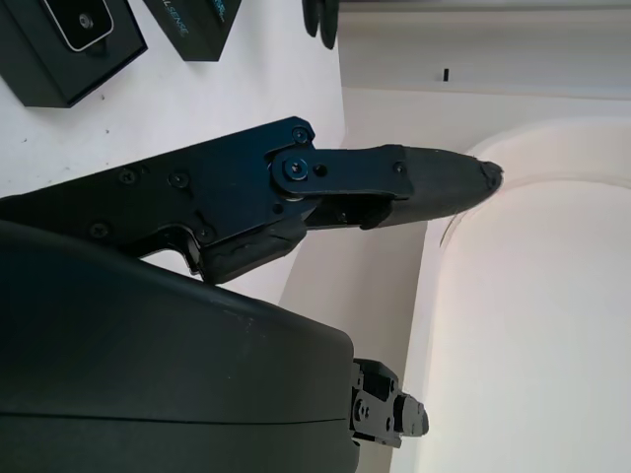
(1) How far back from the lens is the box near x=59, y=38 (cm)?
Solution: 21.5
(2) The spot at x=451, y=26 — depth (cm)?
Solution: 168.4
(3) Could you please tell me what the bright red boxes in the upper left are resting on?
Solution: The boxes are black, on a white surface.
(4) From the camera's point of view, how much farther is the spot at x=510, y=428 than the spot at x=132, y=65 (cm)?
Solution: 38.3
(5) Compute the norm of the vector from the spot at x=386, y=59 to the box near x=59, y=38. Answer in cm.
Solution: 155.3
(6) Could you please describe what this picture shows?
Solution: A black robotic hand with jointed fingers is seen up close over a white surface, with dark boxes in the upper left and a large, pale, rounded shape on the right.
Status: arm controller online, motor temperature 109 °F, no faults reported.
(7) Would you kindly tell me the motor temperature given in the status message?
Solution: The motor temperature is 109 °F.
